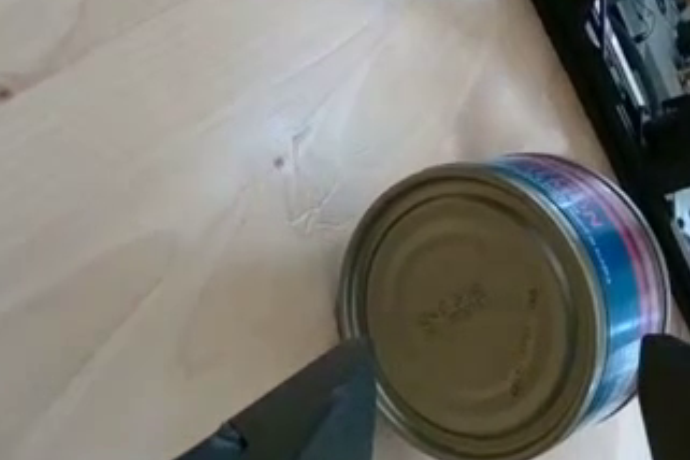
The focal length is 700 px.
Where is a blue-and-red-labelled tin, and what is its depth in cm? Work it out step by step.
Pixel: (504, 293)
Edge pixels: (436, 166), (572, 430)
Size in the image = sqrt((572 - 436)^2 + (430 - 166)^2) = 297 px
Real size ≈ 6.9 cm
Depth = focal length * real size / size in the image = 700 * 6.9 / 297 = 16.3 cm
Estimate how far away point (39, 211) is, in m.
0.132
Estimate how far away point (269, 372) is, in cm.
17.1
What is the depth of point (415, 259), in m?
0.172
